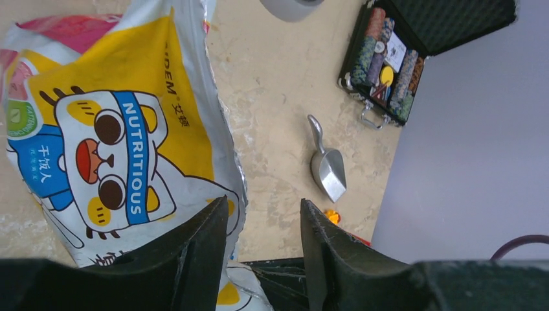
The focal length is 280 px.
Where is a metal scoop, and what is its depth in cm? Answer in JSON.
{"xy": [327, 165], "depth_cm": 61.2}
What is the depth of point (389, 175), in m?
0.865
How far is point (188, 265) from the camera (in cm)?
7.9
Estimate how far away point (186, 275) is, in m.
0.078
